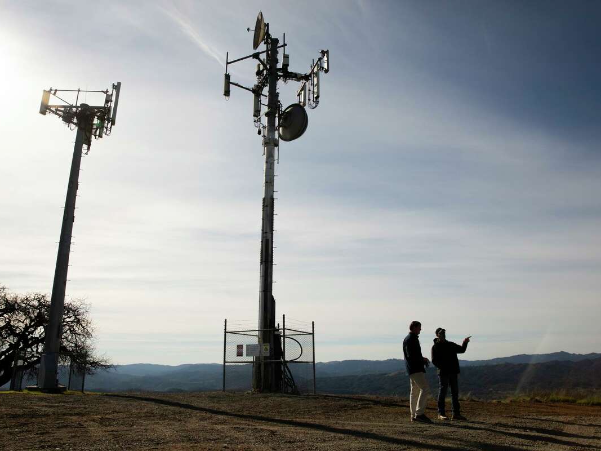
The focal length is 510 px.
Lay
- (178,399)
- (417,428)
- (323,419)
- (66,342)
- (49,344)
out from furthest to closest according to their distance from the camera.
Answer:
(66,342), (49,344), (178,399), (323,419), (417,428)

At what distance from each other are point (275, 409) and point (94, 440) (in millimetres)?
5794

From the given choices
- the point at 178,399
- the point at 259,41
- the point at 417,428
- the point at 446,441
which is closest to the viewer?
the point at 446,441

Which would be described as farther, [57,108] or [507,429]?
[57,108]

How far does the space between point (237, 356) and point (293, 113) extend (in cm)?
1042

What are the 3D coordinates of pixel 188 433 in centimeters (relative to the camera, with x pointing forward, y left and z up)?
(822, 179, -332)

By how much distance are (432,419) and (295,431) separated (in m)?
3.81

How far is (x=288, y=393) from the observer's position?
663 inches

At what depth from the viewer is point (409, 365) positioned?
404 inches

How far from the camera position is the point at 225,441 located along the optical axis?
753 centimetres

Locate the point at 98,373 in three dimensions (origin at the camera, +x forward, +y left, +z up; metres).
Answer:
(43.44, 17.06, -12.47)

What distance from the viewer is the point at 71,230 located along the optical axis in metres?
21.1

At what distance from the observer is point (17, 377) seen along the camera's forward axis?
96.6 feet

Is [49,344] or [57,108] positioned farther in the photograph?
[57,108]

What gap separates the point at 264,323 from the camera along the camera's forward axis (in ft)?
65.2

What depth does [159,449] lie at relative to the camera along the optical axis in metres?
6.72

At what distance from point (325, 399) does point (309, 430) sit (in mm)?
6080

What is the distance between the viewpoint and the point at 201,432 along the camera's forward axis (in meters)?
8.40

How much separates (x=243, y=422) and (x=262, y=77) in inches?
693

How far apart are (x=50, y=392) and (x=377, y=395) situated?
12049mm

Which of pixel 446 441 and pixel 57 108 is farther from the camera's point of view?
pixel 57 108

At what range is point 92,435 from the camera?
7.77 metres

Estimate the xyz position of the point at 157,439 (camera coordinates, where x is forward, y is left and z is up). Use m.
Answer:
(7.55, 2.10, -3.14)
